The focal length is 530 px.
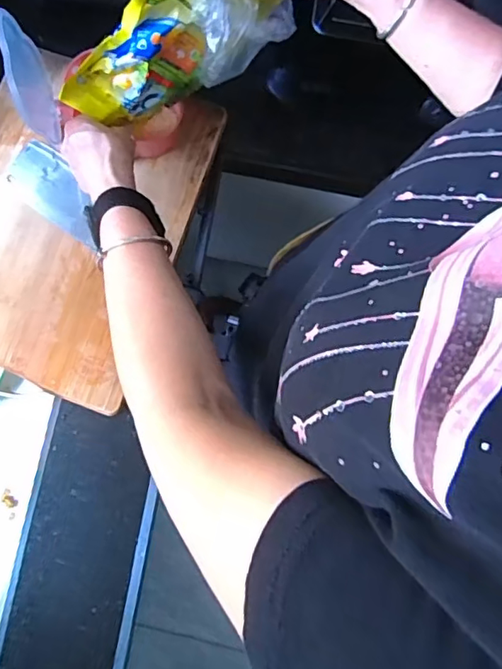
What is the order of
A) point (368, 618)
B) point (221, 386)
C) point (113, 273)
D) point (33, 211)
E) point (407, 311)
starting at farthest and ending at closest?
point (33, 211), point (113, 273), point (221, 386), point (407, 311), point (368, 618)

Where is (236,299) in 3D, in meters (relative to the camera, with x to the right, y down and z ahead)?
(-0.048, -0.103, 1.382)

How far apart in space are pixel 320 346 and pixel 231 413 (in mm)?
86

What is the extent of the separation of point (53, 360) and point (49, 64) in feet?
1.168

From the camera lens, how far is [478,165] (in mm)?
250

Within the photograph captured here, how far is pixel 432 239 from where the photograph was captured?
9.70 inches

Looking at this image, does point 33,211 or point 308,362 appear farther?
point 33,211

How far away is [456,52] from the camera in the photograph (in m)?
0.404

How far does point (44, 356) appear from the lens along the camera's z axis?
1.801 ft

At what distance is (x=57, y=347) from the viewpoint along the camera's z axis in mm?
552

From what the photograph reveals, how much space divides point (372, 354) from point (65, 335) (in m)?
0.419

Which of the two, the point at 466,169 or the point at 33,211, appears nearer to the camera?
the point at 466,169

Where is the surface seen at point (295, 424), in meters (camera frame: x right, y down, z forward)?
(0.016, 0.035, 0.248)

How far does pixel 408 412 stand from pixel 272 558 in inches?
2.92

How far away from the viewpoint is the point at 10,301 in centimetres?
54.5

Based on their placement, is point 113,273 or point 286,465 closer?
point 286,465

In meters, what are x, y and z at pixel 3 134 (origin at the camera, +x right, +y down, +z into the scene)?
(-0.289, -0.233, 0.546)

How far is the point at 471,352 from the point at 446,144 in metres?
0.128

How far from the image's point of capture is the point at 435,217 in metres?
0.251

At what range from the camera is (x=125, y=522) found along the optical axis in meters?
0.580

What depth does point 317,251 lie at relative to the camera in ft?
1.202

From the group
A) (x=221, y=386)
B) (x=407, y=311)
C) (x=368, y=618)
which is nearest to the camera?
(x=368, y=618)

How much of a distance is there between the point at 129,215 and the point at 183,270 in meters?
0.216
